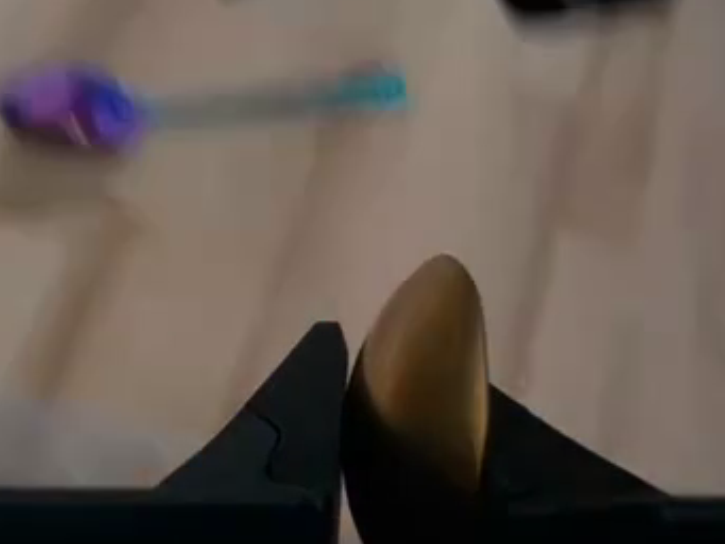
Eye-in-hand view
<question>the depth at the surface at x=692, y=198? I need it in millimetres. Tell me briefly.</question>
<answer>From the lens, the surface at x=692, y=198 is about 422 mm away.</answer>
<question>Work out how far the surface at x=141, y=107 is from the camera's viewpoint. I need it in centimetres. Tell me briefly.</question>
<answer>The distance between the lens and the surface at x=141, y=107 is 32.9 cm.</answer>
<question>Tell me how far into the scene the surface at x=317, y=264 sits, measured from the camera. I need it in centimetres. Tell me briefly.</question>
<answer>The surface at x=317, y=264 appears at a camera distance of 34.2 cm.</answer>
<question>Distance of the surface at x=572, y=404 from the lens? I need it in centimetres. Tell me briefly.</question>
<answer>The camera sees the surface at x=572, y=404 at a depth of 36.9 cm.</answer>
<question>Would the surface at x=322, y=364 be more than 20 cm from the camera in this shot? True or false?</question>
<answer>false</answer>
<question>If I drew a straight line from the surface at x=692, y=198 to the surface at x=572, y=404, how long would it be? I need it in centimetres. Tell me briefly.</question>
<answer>From the surface at x=692, y=198 to the surface at x=572, y=404 it is 15.2 cm.</answer>
